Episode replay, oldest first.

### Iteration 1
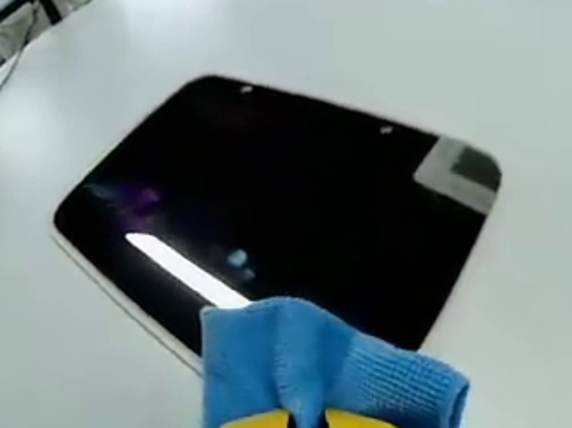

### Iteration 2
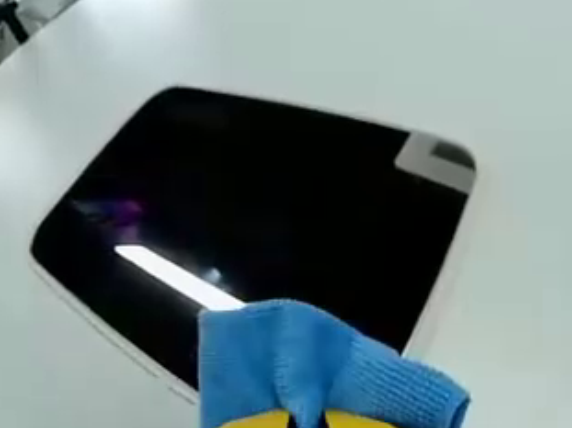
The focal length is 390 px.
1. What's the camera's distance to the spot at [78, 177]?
Close to 24.6 cm.
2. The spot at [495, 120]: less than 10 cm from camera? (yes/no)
no
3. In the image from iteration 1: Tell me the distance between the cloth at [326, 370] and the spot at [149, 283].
Looks like 10.0 cm.
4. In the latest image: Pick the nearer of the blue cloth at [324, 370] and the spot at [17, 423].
Looks like the blue cloth at [324, 370].
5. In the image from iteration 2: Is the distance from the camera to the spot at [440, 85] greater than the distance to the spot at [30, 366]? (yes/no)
yes
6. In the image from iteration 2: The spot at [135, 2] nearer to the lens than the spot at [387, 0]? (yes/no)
no
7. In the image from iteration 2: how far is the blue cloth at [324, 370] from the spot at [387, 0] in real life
About 32.0 cm, straight-line.
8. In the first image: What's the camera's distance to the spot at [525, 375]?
Depth: 11.8 cm.
